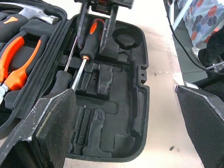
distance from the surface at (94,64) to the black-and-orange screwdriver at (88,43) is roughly 35 mm
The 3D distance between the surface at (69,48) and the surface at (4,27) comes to 101 mm.
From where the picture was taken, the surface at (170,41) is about 333 mm away.
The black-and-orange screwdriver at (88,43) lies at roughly 228 mm from the camera.
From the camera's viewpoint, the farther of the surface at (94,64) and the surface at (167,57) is the surface at (167,57).
